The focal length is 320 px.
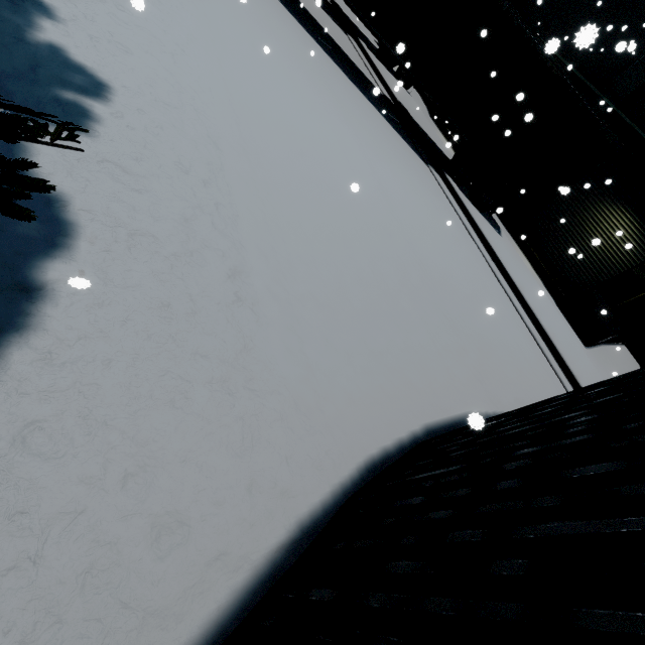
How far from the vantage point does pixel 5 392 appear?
6.07ft

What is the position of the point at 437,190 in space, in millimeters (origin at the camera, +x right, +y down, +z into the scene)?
(3874, -4416, 10828)

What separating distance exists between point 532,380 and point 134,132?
843cm

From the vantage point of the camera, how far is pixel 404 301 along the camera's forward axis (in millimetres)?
5480

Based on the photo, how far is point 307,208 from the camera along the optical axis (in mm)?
5148

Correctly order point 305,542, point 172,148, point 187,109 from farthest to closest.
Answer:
point 187,109
point 172,148
point 305,542

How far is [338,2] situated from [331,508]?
78.5 feet

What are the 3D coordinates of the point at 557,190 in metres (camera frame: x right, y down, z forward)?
(7.76, -4.34, 10.63)

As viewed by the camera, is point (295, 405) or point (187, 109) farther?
point (187, 109)

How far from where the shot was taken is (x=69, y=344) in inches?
84.6

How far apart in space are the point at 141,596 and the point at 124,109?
4452 mm

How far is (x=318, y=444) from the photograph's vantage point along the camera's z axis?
2988mm

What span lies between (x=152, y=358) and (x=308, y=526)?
5.78ft

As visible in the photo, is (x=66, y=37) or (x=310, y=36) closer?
(x=66, y=37)

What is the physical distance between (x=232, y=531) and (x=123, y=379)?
4.19 ft

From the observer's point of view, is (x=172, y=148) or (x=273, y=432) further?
(x=172, y=148)

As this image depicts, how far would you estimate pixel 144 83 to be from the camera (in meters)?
4.05

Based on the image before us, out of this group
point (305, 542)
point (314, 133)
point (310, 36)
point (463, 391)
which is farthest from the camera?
point (310, 36)

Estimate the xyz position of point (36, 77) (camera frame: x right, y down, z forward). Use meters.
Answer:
(-2.74, -2.36, 3.10)

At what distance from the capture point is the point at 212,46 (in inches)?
237

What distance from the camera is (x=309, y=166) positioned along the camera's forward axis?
593cm

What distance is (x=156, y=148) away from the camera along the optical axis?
3.60 meters

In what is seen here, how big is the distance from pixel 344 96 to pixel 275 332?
948 centimetres
